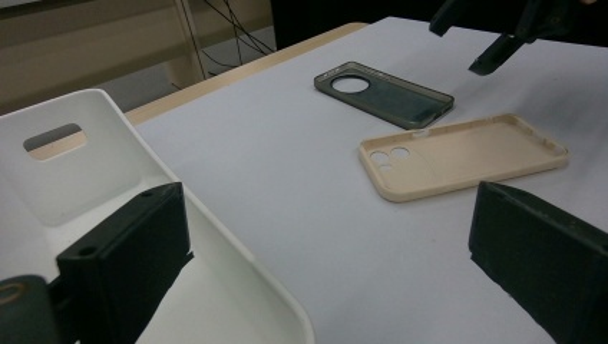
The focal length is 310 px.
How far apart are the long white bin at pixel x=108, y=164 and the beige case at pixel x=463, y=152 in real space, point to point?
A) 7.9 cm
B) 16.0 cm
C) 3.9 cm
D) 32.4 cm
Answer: D
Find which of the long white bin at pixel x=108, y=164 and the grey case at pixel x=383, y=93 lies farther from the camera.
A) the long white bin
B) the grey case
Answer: B
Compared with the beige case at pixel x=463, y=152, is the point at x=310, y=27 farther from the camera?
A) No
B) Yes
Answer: B
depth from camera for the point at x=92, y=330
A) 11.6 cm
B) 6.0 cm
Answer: B
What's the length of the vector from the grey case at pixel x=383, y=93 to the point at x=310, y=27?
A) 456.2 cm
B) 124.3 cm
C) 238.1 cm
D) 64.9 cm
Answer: B
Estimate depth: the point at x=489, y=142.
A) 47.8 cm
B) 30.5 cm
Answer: B
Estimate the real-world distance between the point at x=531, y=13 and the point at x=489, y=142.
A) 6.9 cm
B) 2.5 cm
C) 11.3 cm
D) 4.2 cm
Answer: C
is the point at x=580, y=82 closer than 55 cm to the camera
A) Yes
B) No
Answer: A
